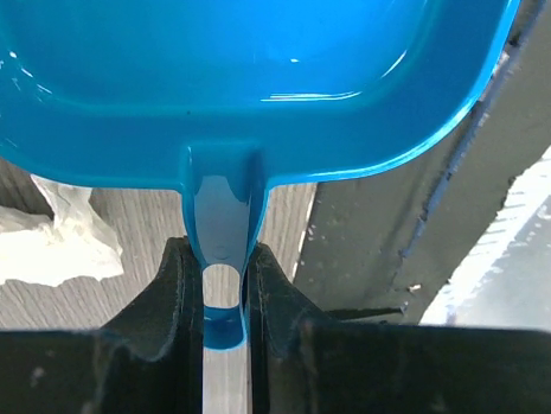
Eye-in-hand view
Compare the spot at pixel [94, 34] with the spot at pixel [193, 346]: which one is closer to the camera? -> spot at pixel [193, 346]
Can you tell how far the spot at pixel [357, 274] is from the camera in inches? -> 10.8
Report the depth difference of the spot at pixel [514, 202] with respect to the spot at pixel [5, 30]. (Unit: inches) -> 5.8
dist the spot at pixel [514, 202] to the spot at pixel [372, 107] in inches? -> 6.3
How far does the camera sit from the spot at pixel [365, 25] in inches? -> 4.6
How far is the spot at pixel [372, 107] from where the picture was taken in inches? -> 4.7
